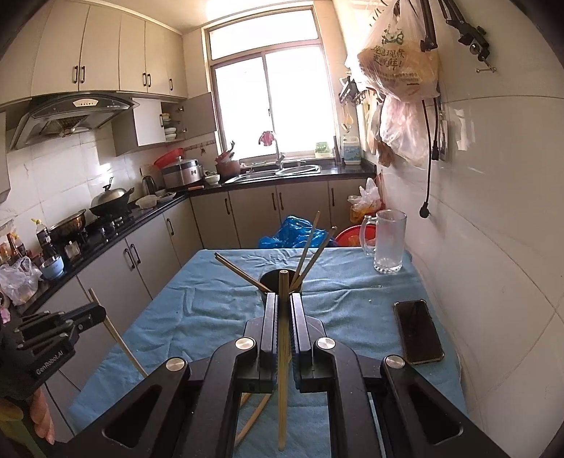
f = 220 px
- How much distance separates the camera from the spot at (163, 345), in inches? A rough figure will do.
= 15
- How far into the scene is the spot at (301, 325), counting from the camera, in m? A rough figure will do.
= 0.09
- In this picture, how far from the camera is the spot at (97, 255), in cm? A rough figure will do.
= 82
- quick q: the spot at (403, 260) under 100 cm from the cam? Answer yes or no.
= yes
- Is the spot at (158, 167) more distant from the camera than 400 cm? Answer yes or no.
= no
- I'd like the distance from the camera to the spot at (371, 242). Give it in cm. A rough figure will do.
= 98
